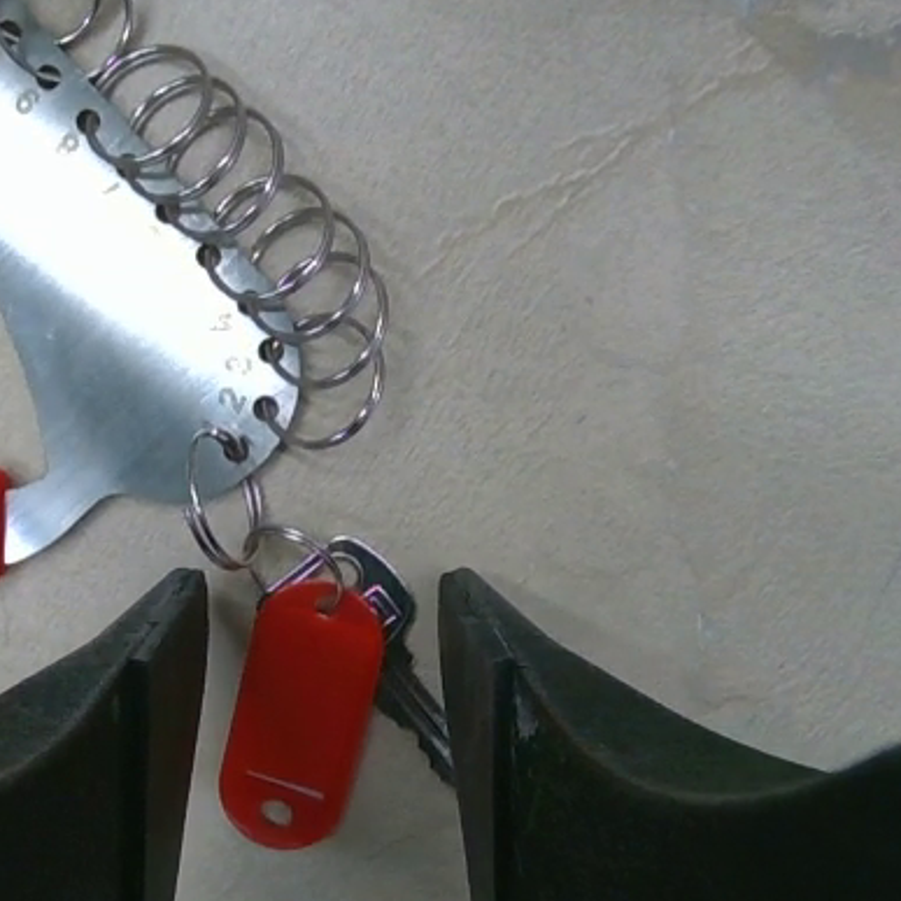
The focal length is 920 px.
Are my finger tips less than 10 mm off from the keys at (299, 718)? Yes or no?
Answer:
no
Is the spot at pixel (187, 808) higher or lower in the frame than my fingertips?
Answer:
lower
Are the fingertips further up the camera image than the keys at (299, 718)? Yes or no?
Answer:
yes
